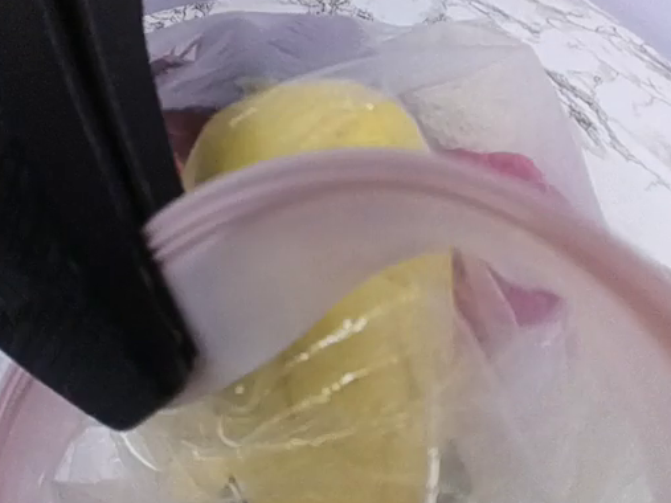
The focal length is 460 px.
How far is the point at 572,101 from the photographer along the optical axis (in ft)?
1.04

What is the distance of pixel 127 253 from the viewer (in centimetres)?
3.3

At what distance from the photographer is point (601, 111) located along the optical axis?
0.31m

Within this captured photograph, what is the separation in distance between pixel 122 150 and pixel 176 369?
19 millimetres

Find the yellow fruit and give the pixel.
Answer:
(331, 324)

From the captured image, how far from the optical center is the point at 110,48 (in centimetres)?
3.6

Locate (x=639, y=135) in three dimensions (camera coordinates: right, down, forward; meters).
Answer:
(0.238, -0.089, 0.294)

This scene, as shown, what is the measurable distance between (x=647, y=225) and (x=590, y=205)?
0.138ft

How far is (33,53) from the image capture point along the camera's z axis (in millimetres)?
27

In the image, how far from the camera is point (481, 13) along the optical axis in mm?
409

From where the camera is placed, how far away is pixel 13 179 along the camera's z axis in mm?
28

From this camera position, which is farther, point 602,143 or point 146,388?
point 602,143

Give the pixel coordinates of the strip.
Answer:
[424, 192]

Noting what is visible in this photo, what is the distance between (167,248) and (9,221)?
0.01 meters

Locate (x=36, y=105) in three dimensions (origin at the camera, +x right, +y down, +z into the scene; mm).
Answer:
(-22, -11, 27)

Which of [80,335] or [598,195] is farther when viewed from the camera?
[598,195]

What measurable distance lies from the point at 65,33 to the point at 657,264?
0.28 meters

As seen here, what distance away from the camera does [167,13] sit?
42.3 cm

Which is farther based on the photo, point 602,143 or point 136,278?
point 602,143
